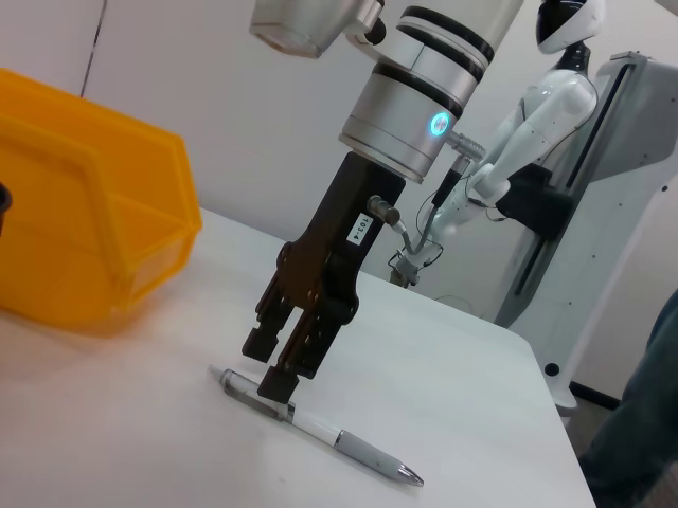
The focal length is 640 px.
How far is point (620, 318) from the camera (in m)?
2.629
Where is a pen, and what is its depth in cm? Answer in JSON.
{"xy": [238, 386], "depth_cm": 40.4}
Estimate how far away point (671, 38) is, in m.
2.272
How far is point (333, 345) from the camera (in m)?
0.533
